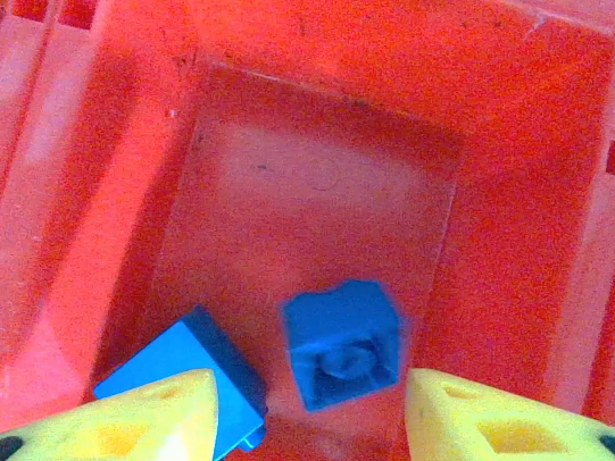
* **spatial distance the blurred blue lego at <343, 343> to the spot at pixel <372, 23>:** 8.9 cm
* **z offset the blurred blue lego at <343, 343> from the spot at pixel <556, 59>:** 3.4 cm
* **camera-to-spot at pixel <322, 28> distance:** 11.6 cm
